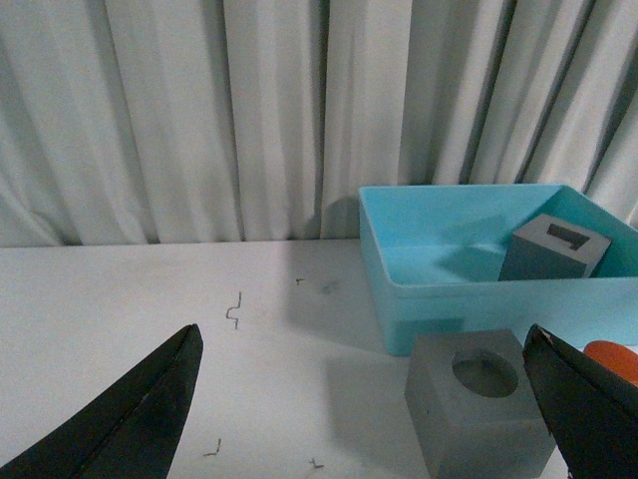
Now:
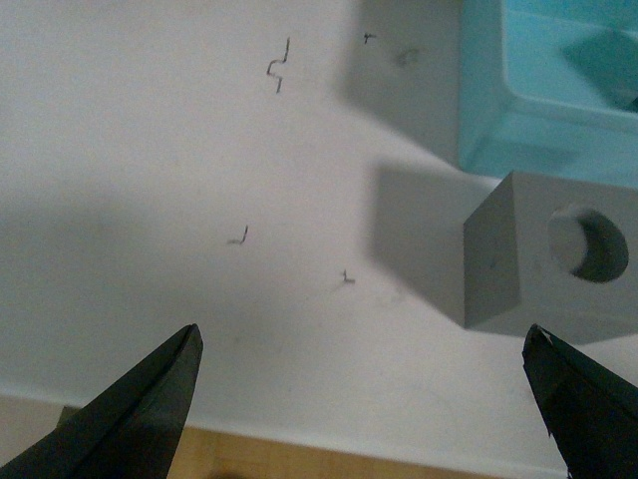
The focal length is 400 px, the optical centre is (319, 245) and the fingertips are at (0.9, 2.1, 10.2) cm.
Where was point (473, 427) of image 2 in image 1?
out of view
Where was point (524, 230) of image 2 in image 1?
[435, 372]
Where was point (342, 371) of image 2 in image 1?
out of view
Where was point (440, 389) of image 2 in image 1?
out of view
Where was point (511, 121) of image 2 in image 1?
[404, 305]
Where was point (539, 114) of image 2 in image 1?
[419, 295]
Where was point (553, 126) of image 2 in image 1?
[433, 302]
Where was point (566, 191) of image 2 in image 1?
[456, 339]
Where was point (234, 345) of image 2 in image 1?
out of view
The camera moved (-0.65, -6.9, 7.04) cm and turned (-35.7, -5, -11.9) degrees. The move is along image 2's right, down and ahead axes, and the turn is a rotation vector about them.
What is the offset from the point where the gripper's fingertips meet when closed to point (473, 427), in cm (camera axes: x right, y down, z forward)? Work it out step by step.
Match in image 1: out of view, so can't triangulate
Depth ≈ 27.0 cm
Right of the camera ≈ 10.5 cm
Down from the camera ≈ 12.4 cm
From the fingertips = (right, down, depth) − fingertips = (10.5, 12.4, 27.0) − (0.9, 2.1, 10.2) = (9.6, 10.3, 16.8) cm
Is that point where the fingertips would close? no
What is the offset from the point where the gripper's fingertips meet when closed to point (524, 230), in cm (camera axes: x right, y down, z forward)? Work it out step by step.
Match in image 1: (435, 372)
Lens distortion: small
Without the rotation = (435, 372) rotated by (35.7, 5, 11.9) degrees = (470, 142)
Parallax in y = 142 − 230 = -88 px
Pixels from centre = 142 − 245 = -103 px
Depth = (focal length × move down − pixels from centre × move ahead) ÷ parallax = (400 × (-6.9) − (-103) × 7.04) ÷ (-88) = (-2760 − (-725.12)) ÷ (-88) = -2034.88 ÷ (-88) = 23.1 cm
Right of the camera = (x − centre x) × depth ÷ focal length = (524 − 319) × 23.1 ÷ 400 = 11.8 cm
Down from the camera = (y − centre y) × depth ÷ focal length = (230 − 245) × 23.1 ÷ 400 = -0.9 cm
From the fingertips = (right, down, depth) − fingertips = (11.8, -0.9, 23.1) − (0.9, 2.1, 10.2) = (10.9, -3.0, 12.9) cm
Is that point where the fingertips would close? no
